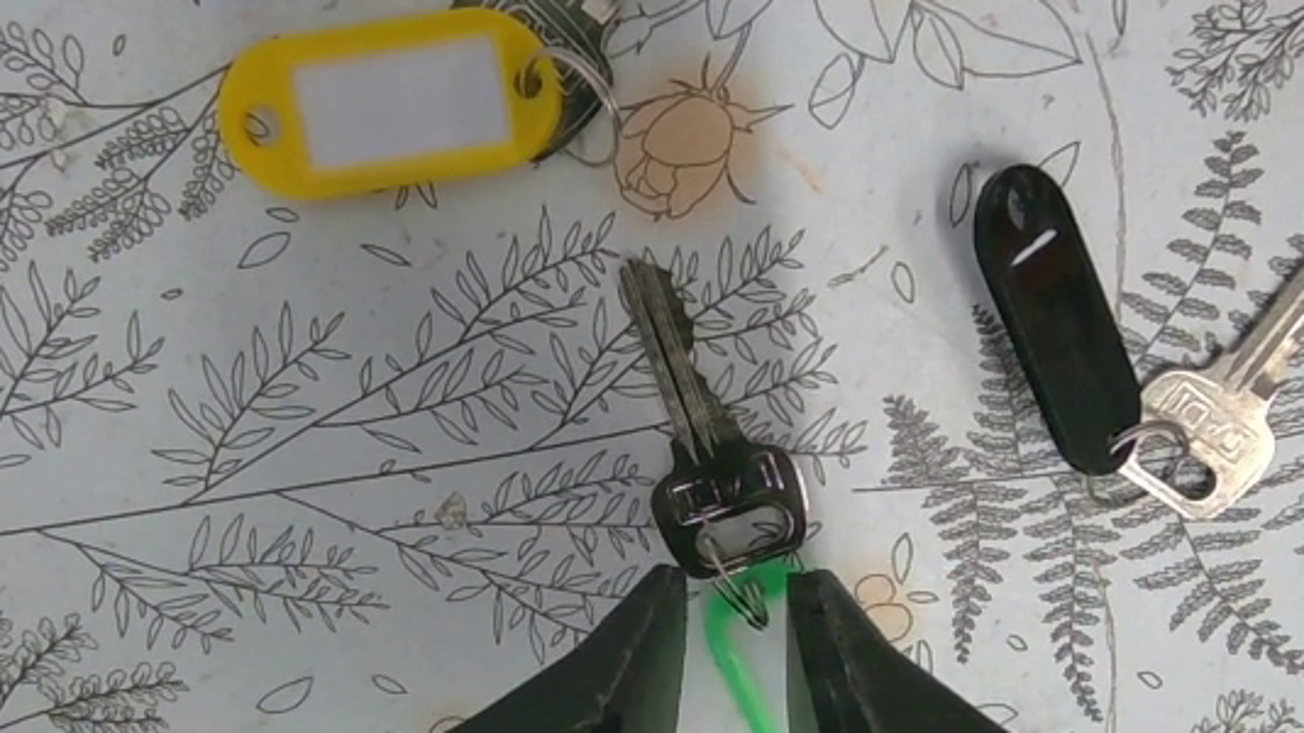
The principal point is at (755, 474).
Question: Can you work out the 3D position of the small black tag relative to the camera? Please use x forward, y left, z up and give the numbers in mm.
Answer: (136, -40, 31)

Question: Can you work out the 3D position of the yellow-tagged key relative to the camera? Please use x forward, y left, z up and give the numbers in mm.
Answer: (133, 44, 53)

